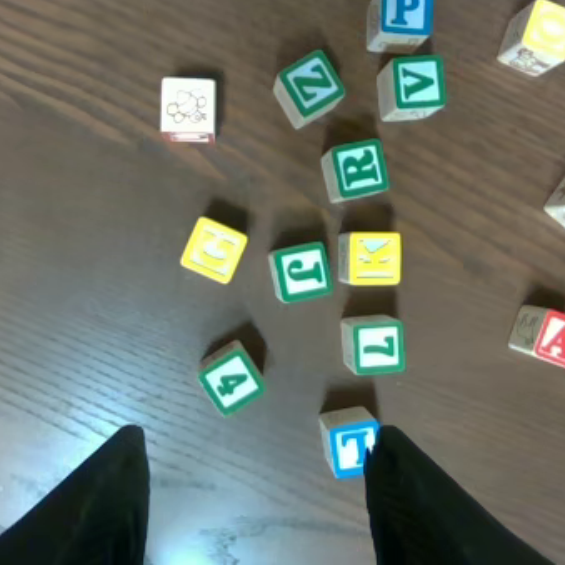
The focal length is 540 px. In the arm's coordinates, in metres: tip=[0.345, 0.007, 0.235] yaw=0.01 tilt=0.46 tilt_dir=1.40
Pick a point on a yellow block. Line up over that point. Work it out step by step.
Yellow block: at (210, 254)
Spot straight below the gripper: (216, 318)
Error right in the picture ≈ -0.005 m
Error up in the picture ≈ 0.040 m
Picture right, in the arm's axes = (cos(yaw), sin(yaw)) = (cos(0.01), sin(0.01)) = (1.000, 0.010)
Picture up, in the arm's axes = (-sin(yaw), cos(yaw)) = (-0.010, 1.000)
Move = error right * picture right + error up * picture up = -0.005 * (1.000, 0.010) + 0.040 * (-0.010, 1.000) = (-0.005, 0.040) m
Goal = tip + move = (0.345, 0.007) + (-0.005, 0.040) = (0.340, 0.047) m
Distance to move = sqrt((-0.005)^2 + 0.040^2) = 0.040 m
Lined up to begin with (within 0.02 m)? 0.040 >= 0.02, so no
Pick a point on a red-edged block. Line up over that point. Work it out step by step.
Red-edged block: at (562, 337)
Spot straight below the gripper: (216, 318)
Error right in the picture ≈ 0.206 m
Error up in the picture ≈ -0.008 m
Picture right, in the arm's axes = (cos(yaw), sin(yaw)) = (cos(0.01), sin(0.01)) = (1.000, 0.010)
Picture up, in the arm's axes = (-sin(yaw), cos(yaw)) = (-0.010, 1.000)
Move = error right * picture right + error up * picture up = 0.206 * (1.000, 0.010) + (-0.008) * (-0.010, 1.000) = (0.206, -0.006) m
Goal = tip + move = (0.345, 0.007) + (0.206, -0.006) = (0.551, 0.001) m
Distance to move = sqrt(0.206^2 + (-0.006)^2) = 0.206 m
Lined up to begin with (within 0.02 m)? 0.206 >= 0.02, so no
